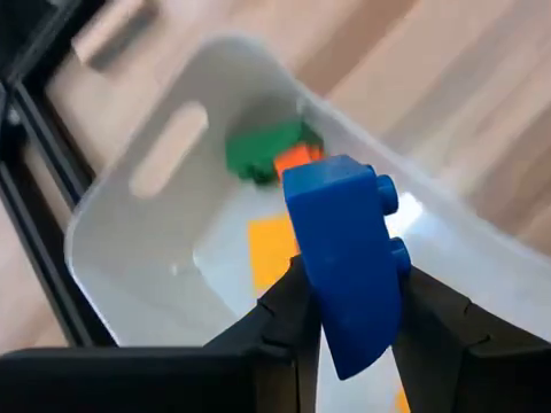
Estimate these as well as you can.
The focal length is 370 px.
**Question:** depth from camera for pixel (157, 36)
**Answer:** around 303 millimetres

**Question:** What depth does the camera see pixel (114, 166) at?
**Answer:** around 193 millimetres

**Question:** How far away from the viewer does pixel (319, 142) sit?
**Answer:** around 218 millimetres

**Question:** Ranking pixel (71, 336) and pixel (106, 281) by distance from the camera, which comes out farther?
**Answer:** pixel (71, 336)

